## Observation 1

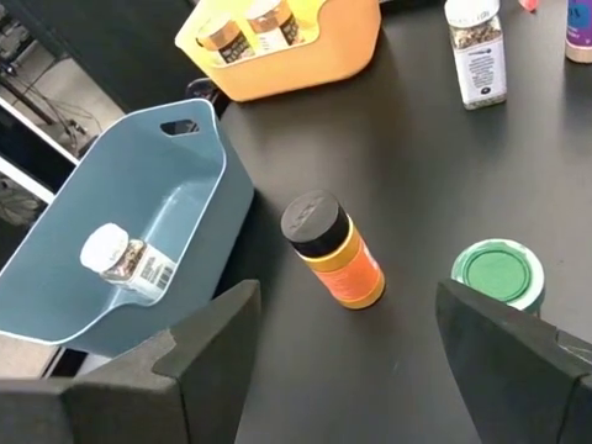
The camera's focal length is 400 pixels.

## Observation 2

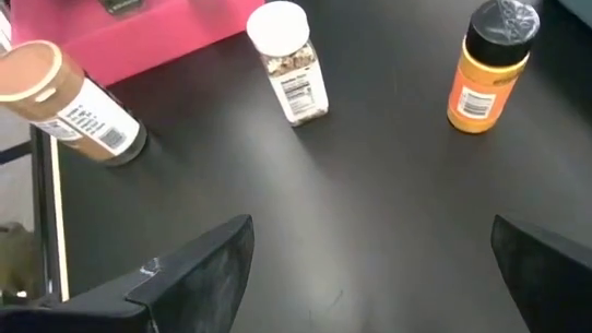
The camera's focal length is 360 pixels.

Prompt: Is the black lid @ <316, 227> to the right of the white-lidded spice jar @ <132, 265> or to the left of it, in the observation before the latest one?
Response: right

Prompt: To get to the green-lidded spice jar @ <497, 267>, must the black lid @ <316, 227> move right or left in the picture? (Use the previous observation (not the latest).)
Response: right

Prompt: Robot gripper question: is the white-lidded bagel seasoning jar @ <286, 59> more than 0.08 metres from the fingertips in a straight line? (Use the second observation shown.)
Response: yes

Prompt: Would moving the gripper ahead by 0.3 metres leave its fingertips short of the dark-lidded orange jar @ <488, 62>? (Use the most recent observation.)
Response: no

